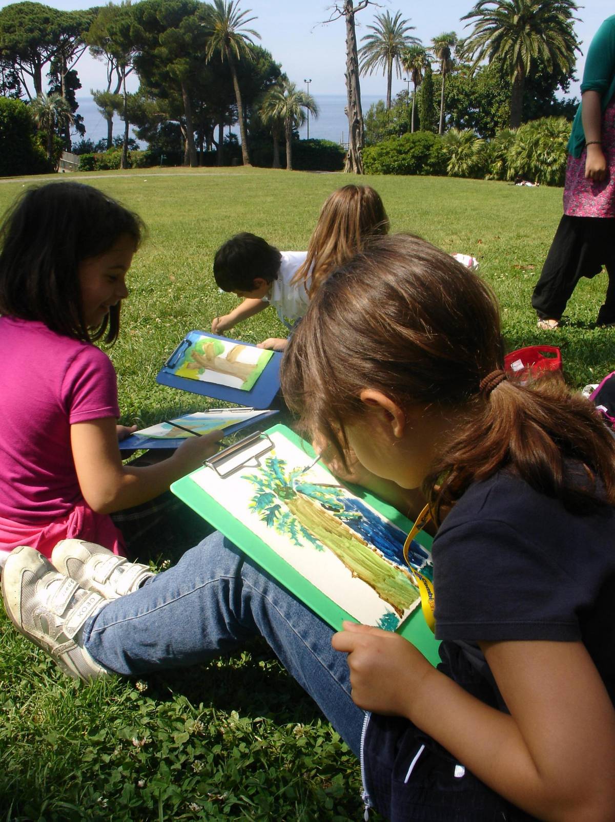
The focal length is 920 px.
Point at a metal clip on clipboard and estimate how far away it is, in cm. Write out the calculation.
Position in the image: (241, 455)
Edge pixels: (207, 467), (271, 440)
Apparent size = √((271 − 207)² + (467 − 440)²) = 69 px
Actual size ≈ 8.1 cm
Distance from the camera = focal length × actual size / apparent size = 920 × 8.1 / 69 = 108.0 cm
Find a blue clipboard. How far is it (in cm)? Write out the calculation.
Position in the image: (177, 443)
Edge pixels: (119, 448), (277, 412)
Apparent size = √((277 − 119)² + (448 − 412)²) = 162 px
Actual size ≈ 23.1 cm
Distance from the camera = focal length × actual size / apparent size = 920 × 23.1 / 162 = 131.2 cm
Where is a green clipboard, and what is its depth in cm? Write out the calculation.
Position in the image: (284, 568)
Edge pixels: (183, 477), (437, 642)
Apparent size = √((437 − 183)² + (642 − 477)²) = 303 px
Actual size ≈ 31.4 cm
Distance from the camera = focal length × actual size / apparent size = 920 × 31.4 / 303 = 95.3 cm
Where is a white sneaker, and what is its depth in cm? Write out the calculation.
Position in the image: (99, 568)
Edge pixels: (52, 551), (142, 584)
Apparent size = √((142 − 52)² + (584 − 551)²) = 96 px
Actual size ≈ 11.7 cm
Distance from the camera = focal length × actual size / apparent size = 920 × 11.7 / 96 = 112.1 cm
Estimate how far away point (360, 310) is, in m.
0.877
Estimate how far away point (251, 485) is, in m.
1.035
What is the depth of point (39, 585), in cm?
108.0
